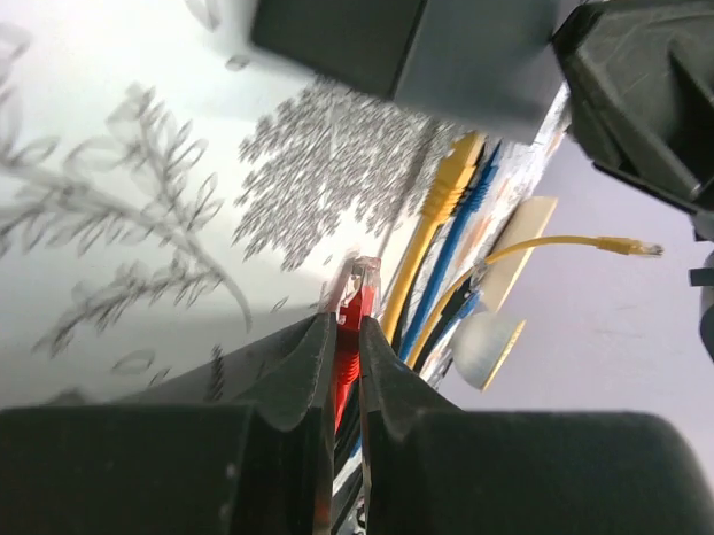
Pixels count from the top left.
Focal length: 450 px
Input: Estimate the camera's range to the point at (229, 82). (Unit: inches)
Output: 2.7 inches.
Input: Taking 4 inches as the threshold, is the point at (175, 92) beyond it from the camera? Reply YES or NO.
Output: NO.
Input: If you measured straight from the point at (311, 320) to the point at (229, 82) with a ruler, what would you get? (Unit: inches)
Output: 3.4 inches.
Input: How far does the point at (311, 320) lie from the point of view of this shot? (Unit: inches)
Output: 5.6 inches.
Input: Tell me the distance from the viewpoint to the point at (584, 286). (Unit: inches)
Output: 27.0 inches.
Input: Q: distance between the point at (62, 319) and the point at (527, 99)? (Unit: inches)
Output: 5.2 inches.
